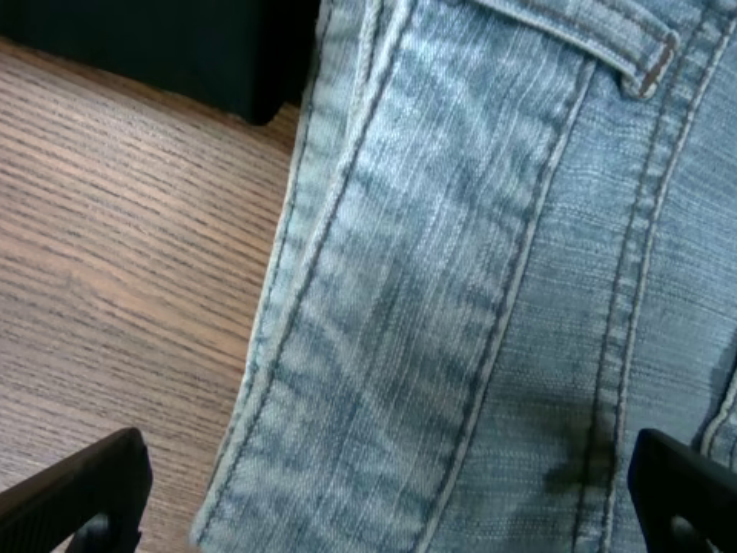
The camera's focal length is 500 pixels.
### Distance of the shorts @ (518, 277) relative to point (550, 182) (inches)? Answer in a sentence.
Measured in 3D, the distance from point (550, 182) to the shorts @ (518, 277) is 1.1 in.

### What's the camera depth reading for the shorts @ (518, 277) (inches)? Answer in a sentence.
The depth of the shorts @ (518, 277) is 5.3 in.

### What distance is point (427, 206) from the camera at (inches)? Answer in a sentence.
The depth of point (427, 206) is 5.1 in.

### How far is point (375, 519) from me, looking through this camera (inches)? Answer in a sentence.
Point (375, 519) is at a depth of 5.3 in.

